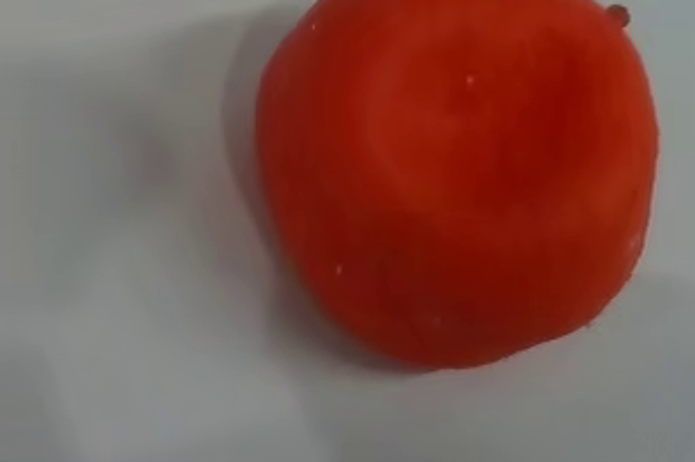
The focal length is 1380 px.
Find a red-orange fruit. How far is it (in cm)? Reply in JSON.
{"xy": [458, 159], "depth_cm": 25.6}
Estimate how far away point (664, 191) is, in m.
0.33
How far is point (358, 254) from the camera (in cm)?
25.5
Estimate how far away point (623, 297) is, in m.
0.31
